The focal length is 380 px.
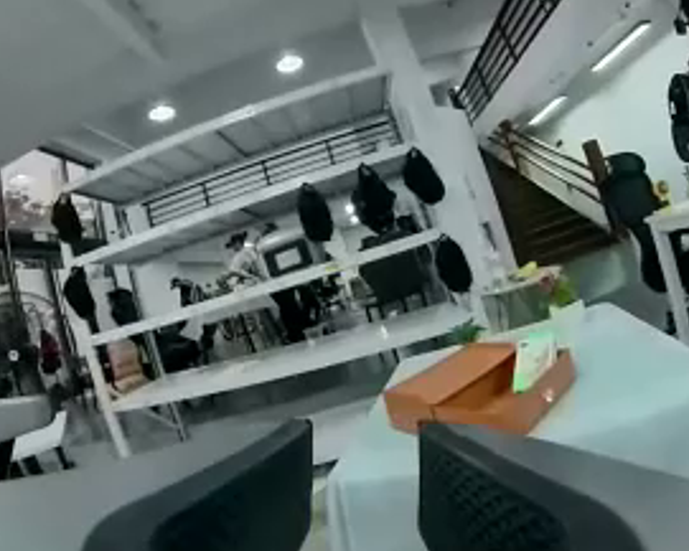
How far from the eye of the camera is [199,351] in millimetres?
3069

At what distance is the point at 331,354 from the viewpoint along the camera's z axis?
1746mm

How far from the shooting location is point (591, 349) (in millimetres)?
715

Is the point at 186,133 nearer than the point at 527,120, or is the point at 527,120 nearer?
the point at 186,133

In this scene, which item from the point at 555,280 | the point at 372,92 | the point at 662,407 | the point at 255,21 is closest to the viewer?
the point at 662,407

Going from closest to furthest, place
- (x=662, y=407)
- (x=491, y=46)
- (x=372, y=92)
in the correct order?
(x=662, y=407)
(x=372, y=92)
(x=491, y=46)

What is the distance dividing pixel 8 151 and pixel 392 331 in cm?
323.5

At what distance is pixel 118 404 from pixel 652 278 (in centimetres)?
289.9

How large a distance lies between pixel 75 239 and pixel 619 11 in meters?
5.433

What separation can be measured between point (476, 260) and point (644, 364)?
1495mm

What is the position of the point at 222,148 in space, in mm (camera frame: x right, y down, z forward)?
(-706, -716, 2077)

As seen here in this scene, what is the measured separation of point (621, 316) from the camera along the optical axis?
2.666 ft

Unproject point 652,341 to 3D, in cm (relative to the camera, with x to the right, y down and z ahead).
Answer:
(58.8, 14.2, 61.9)

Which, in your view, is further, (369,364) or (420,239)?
(369,364)

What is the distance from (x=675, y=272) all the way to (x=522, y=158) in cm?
454.8

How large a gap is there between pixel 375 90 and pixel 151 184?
1.484 m

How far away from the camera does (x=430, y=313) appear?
2028 mm

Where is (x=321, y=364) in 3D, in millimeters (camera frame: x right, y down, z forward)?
(-103, 400, 1720)

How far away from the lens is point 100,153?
20.345 feet

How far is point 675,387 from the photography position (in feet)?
1.453

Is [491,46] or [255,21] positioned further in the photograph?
[491,46]

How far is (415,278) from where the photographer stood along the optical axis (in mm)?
2524

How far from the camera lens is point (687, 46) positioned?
2.784 meters
